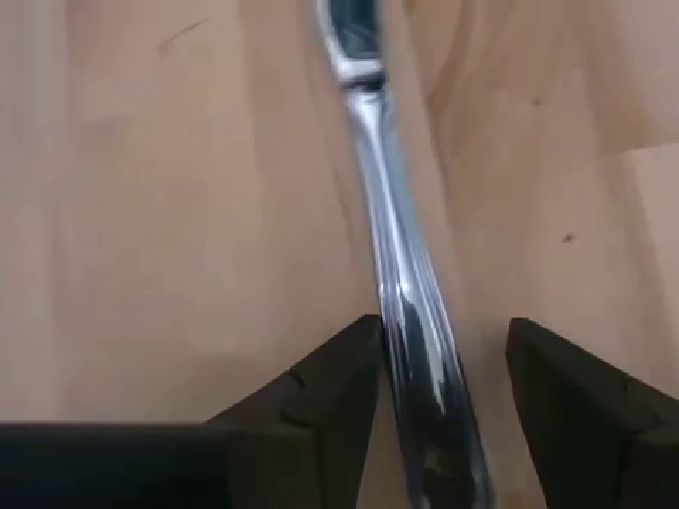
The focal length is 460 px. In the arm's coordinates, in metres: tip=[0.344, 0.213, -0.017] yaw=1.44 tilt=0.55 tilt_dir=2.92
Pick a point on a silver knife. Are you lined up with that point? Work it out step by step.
Silver knife: at (449, 482)
Going straight down, the gripper lands at: (453, 335)
Error right in the picture: about -0.002 m
Error up in the picture: about -0.032 m
Picture right, in the arm's axes = (cos(yaw), sin(yaw)) = (cos(1.44), sin(1.44)) = (0.130, 0.991)
Picture up, in the arm's axes = (-sin(yaw), cos(yaw)) = (-0.991, 0.130)
Move = error right * picture right + error up * picture up = -0.002 * (0.130, 0.991) + (-0.032) * (-0.991, 0.130) = (0.031, -0.006) m
Goal = tip + move = (0.344, 0.213) + (0.031, -0.006) = (0.375, 0.207) m
Length of the move = sqrt(0.031^2 + (-0.006)^2) = 0.032 m
Lined up (within 0.02 m)? 0.032 >= 0.02, so no
